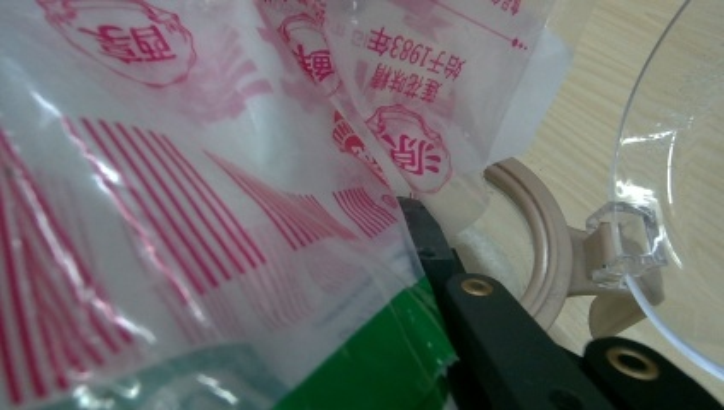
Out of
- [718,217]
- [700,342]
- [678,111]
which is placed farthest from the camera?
[678,111]

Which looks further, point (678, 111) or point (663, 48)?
point (663, 48)

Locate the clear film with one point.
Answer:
(212, 212)

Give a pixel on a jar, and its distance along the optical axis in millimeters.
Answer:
(521, 248), 199 millimeters

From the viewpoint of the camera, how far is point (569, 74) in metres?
0.252

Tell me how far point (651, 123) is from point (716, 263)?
89mm

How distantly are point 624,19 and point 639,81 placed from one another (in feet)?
0.209

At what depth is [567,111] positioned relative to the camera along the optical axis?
0.237m

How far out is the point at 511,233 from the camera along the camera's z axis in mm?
204

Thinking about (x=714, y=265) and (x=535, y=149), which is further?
(x=535, y=149)

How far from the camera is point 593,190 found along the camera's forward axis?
20.9 centimetres

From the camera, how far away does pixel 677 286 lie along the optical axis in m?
0.178

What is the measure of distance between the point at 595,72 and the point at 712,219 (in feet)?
0.382

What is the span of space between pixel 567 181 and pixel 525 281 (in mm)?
67

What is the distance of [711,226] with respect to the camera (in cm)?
18.9

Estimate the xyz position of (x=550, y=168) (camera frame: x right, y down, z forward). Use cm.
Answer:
(11.3, -2.2, 21.9)

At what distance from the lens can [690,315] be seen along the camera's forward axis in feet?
0.560

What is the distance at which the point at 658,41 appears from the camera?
25.2cm

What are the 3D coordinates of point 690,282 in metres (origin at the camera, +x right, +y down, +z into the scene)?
(0.159, 0.037, 0.177)
